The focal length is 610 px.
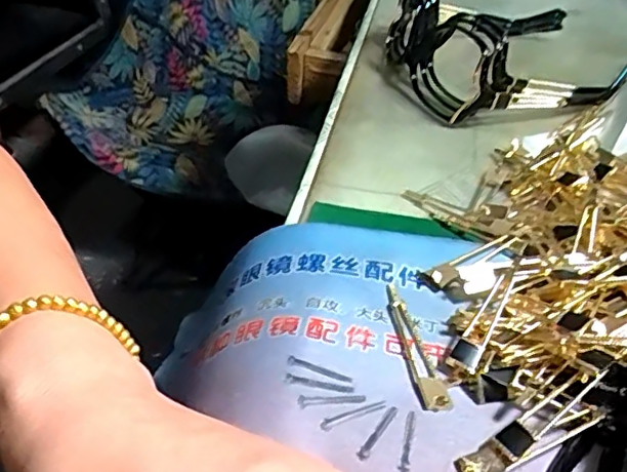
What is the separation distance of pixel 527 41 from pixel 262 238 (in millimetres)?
321

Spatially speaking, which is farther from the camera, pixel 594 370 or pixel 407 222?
pixel 407 222

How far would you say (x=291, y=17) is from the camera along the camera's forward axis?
129.9cm

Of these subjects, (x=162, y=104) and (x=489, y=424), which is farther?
(x=162, y=104)

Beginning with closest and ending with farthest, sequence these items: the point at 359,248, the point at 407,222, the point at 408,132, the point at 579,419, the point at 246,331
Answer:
the point at 579,419 < the point at 246,331 < the point at 359,248 < the point at 407,222 < the point at 408,132

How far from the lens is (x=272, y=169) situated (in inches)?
26.37

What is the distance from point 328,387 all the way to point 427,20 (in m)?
0.302

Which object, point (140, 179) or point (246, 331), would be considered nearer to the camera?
point (246, 331)

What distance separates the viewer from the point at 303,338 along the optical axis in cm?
24.7

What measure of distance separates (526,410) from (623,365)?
0.127ft

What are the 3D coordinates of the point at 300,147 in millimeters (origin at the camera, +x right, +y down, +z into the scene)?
(-13, -91, 632)

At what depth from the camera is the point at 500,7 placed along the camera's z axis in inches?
23.32

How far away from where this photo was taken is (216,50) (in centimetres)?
129.9

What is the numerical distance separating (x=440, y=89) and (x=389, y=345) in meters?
0.236

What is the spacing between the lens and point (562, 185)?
329mm

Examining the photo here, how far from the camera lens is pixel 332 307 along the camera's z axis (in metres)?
0.260

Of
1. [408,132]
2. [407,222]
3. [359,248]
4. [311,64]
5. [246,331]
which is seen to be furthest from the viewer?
[311,64]

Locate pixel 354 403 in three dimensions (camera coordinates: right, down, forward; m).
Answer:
(0.015, 0.062, 0.227)

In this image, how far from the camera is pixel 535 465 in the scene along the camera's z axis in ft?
0.701

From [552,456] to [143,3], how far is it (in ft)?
4.201

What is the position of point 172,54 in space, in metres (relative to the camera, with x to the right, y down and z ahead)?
(-0.291, -0.374, 1.269)

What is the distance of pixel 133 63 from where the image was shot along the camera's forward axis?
4.018ft

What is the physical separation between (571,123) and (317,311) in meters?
0.255
